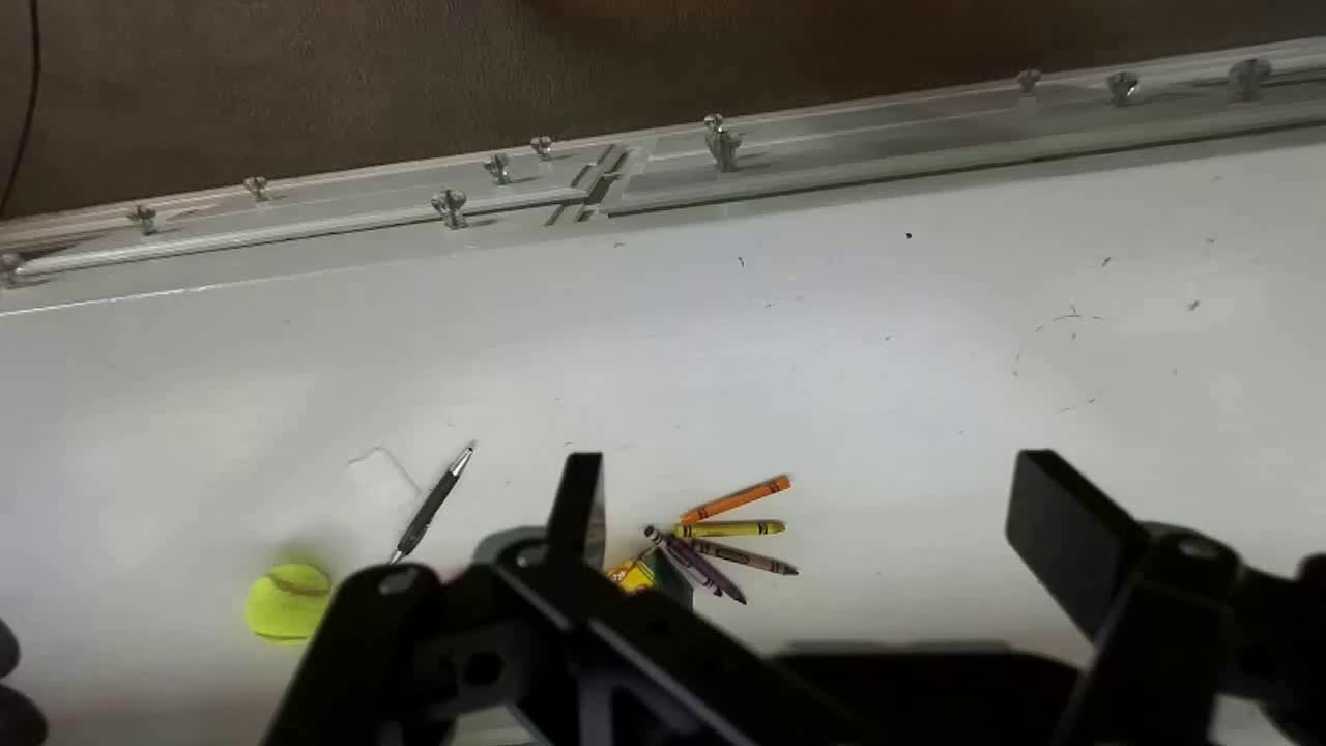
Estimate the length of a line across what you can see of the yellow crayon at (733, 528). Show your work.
Actual size ≈ 8.8 cm
Edges: (672, 531), (784, 527)
Size in pixels = √((784 − 672)² + (531 − 527)²) = 112 px
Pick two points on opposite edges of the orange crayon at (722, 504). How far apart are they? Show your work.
Actual size ≈ 9.1 cm
Edges: (680, 520), (789, 480)
Size in pixels = √((789 − 680)² + (520 − 480)²) = 116 px
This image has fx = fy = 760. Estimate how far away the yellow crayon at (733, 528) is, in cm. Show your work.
Distance = focal length × actual size / size in pixels = 760 × 8.8 / 112 = 59.7 cm
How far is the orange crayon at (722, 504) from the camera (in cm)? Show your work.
Distance = focal length × actual size / size in pixels = 760 × 9.1 / 116 = 59.6 cm
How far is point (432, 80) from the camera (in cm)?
133.7
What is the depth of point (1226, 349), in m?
0.536
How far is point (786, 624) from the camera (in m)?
0.644
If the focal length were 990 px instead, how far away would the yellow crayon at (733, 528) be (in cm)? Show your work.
Distance = focal length × actual size / size in pixels = 990 × 8.8 / 112 = 77.8 cm
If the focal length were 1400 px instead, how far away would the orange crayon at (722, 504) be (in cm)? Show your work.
Distance = focal length × actual size / size in pixels = 1400 × 9.1 / 116 = 109.8 cm
